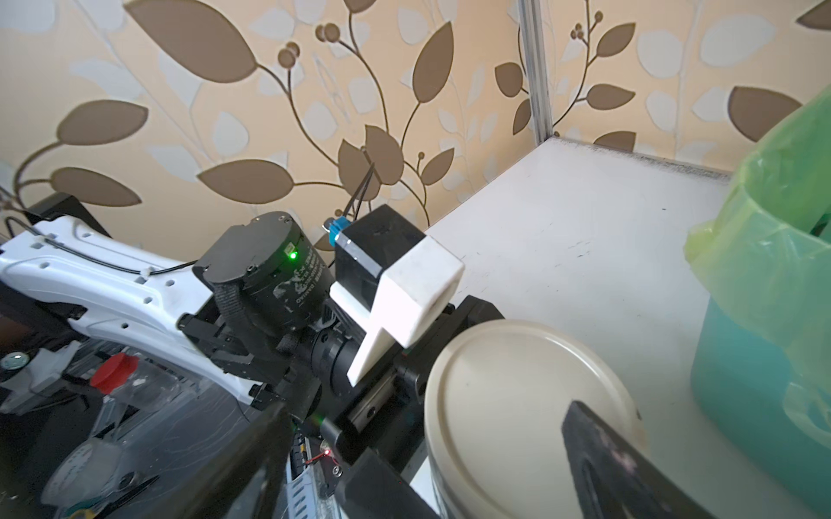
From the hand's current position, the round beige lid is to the right.
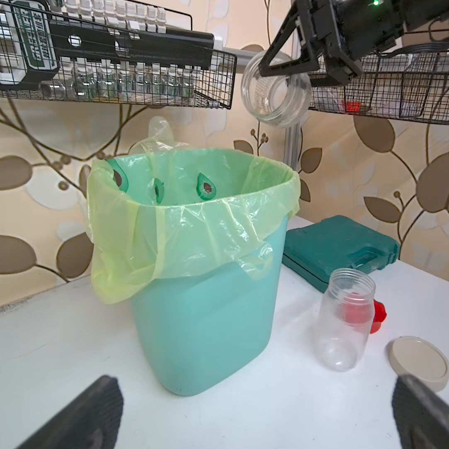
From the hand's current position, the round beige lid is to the right.
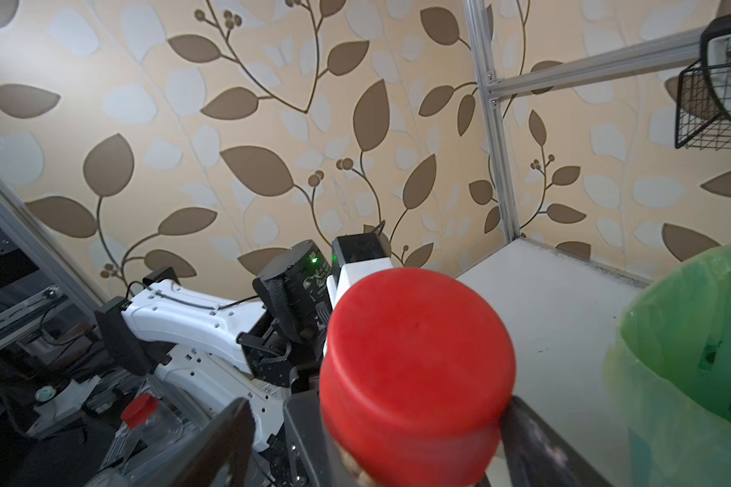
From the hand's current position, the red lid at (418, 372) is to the right.
